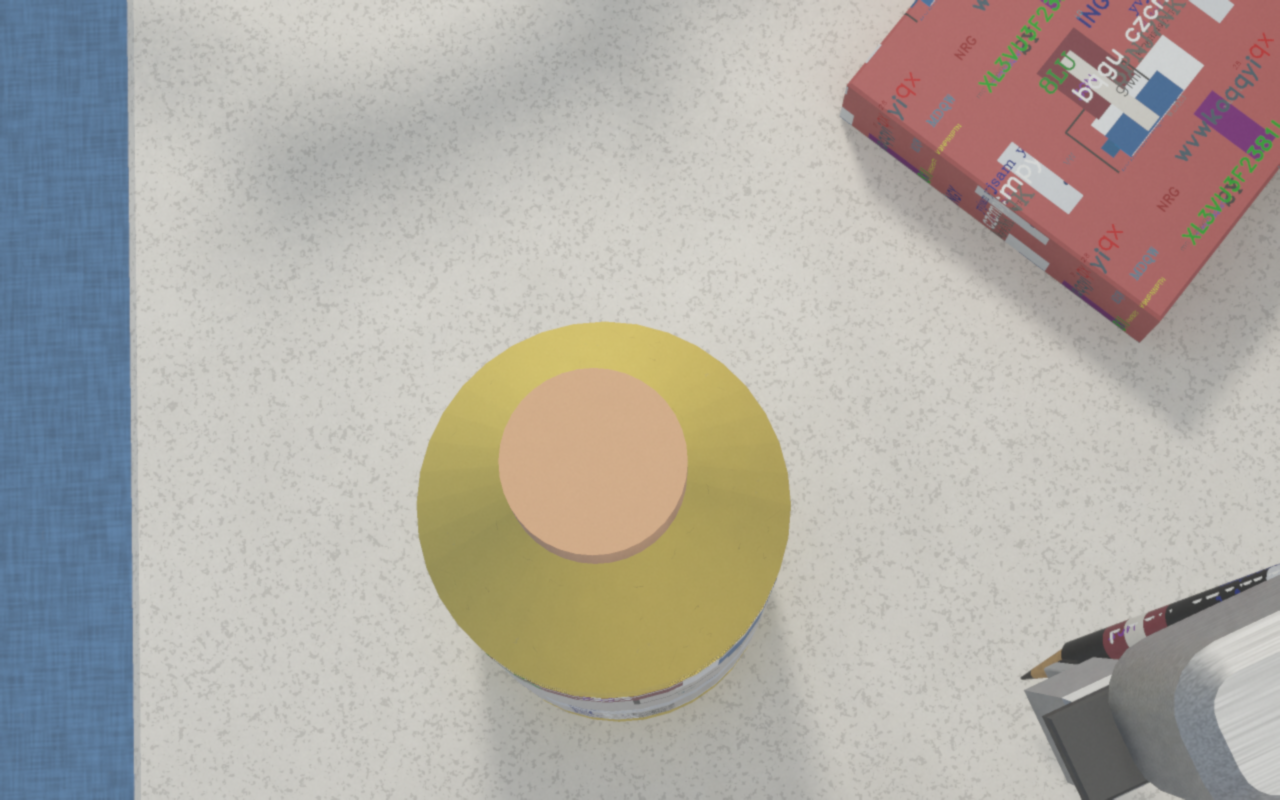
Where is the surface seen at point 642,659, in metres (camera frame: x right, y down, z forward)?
(0.000, 0.045, 0.419)

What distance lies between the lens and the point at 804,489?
555mm

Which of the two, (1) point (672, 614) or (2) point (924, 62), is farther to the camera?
(2) point (924, 62)

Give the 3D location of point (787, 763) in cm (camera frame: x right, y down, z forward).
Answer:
(3.4, 8.3, 54.5)

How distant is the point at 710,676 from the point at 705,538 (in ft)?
0.276

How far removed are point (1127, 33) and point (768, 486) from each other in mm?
180

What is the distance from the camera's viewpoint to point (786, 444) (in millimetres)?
557

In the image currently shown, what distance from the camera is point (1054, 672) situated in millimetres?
443

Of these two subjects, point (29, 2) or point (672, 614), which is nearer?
point (672, 614)

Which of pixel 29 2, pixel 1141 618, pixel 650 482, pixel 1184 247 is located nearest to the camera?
pixel 650 482

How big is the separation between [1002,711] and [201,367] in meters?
0.203

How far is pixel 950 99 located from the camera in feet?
1.784

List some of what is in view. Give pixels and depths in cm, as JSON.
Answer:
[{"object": "bottle", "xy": [606, 517], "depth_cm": 37.7}]

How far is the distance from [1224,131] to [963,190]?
0.197 ft

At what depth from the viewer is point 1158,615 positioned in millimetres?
496

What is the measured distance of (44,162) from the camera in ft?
4.628

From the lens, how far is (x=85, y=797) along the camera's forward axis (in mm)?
1346

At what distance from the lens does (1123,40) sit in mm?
546
